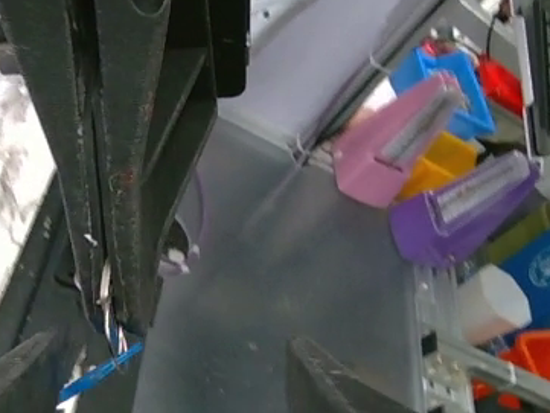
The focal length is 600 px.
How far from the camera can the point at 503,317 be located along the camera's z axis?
1.985 metres

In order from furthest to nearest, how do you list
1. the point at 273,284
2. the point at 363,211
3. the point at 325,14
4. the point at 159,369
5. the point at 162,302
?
the point at 363,211 → the point at 325,14 → the point at 273,284 → the point at 162,302 → the point at 159,369

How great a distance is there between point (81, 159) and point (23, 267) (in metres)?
0.484

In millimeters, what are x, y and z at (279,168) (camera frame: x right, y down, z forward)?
(4, -54, 890)

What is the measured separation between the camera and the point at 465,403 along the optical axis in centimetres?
80.6

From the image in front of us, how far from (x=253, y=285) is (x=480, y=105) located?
610 millimetres

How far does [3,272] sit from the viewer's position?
55.2 cm

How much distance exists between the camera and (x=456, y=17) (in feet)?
2.624

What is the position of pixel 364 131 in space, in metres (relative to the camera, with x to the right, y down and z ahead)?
(0.131, -0.109, 0.933)

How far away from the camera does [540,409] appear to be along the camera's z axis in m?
0.897

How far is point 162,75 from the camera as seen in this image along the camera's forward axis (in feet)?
0.530

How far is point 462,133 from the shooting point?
3.556ft

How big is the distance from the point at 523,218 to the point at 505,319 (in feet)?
2.547

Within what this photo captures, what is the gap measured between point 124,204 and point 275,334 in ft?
1.915

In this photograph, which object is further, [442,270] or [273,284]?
[442,270]

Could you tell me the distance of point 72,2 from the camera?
12.9 centimetres

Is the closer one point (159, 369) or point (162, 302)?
point (159, 369)

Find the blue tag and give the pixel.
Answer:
(101,371)
